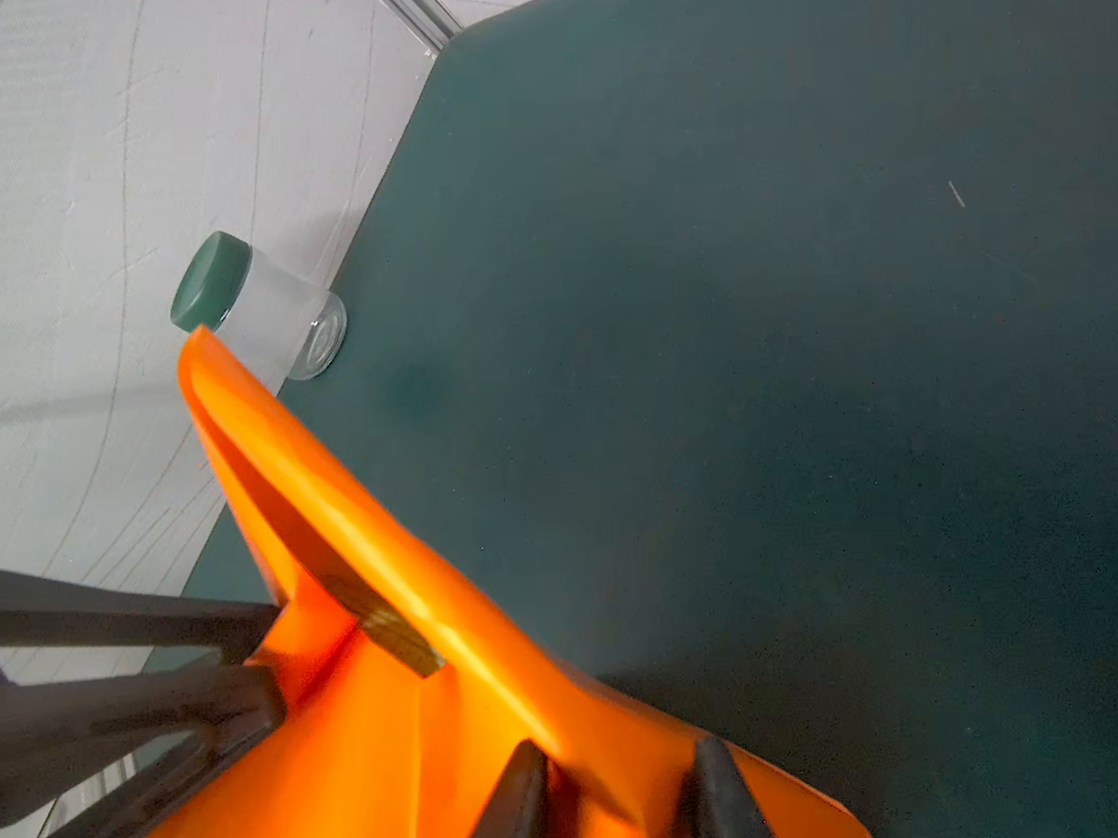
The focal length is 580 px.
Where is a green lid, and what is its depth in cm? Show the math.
Location: (211, 284)
Edges: (188, 331), (235, 237)
Size in pixels = sqrt((235 - 188)^2 + (331 - 237)^2) = 105 px
Physical size ≈ 7.9 cm
Distance from the camera = focal length * physical size / size in pixels = 580 * 7.9 / 105 = 43.6 cm
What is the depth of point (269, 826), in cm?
12.9
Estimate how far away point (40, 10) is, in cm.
45.3
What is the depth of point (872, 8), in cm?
28.7
